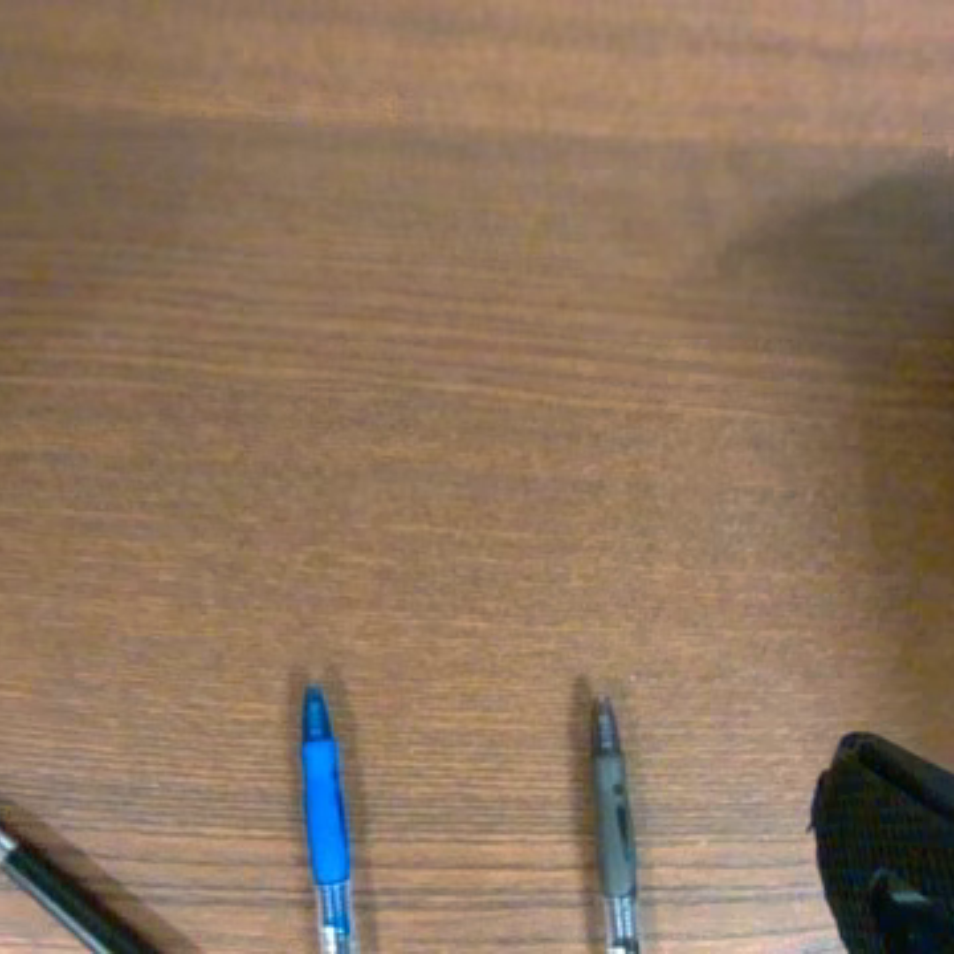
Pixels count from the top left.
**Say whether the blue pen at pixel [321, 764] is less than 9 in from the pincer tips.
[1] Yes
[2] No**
1

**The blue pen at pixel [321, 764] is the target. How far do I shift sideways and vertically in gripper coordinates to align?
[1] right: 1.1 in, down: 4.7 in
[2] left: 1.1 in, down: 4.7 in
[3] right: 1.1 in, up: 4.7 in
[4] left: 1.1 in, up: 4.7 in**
2

